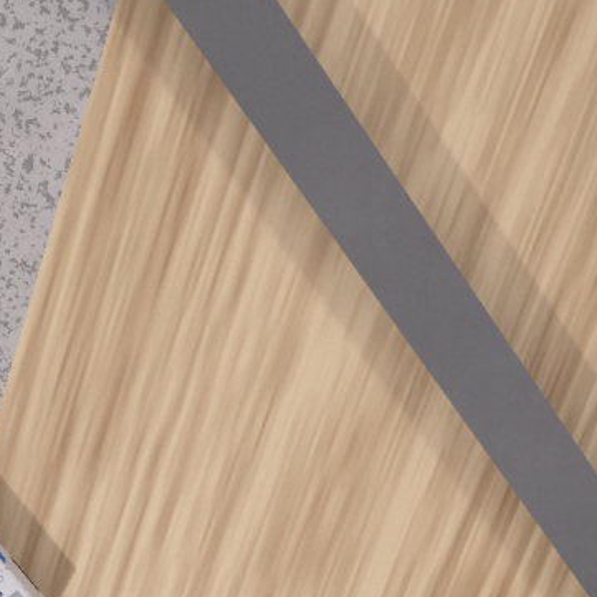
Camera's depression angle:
74 deg
